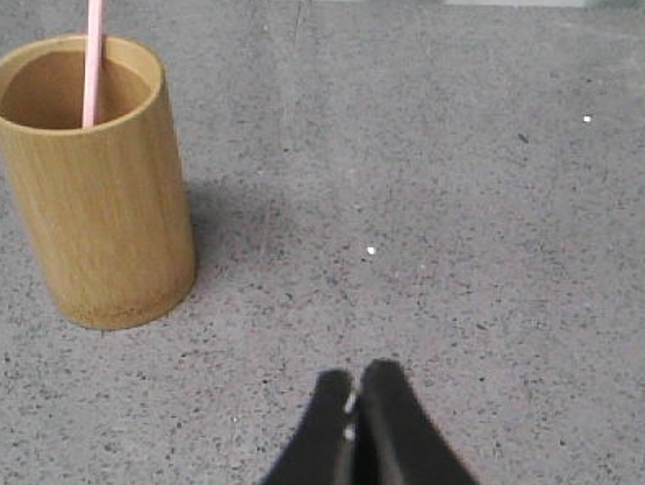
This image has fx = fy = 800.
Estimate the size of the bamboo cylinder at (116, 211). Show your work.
Actual size ≈ 14.6 cm
Edges: (53, 38), (155, 317)
Size in the image = sqrt((155 - 53)^2 + (317 - 38)^2) = 297 px
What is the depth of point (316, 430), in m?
0.093
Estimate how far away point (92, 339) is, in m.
0.413
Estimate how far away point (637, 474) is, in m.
0.366
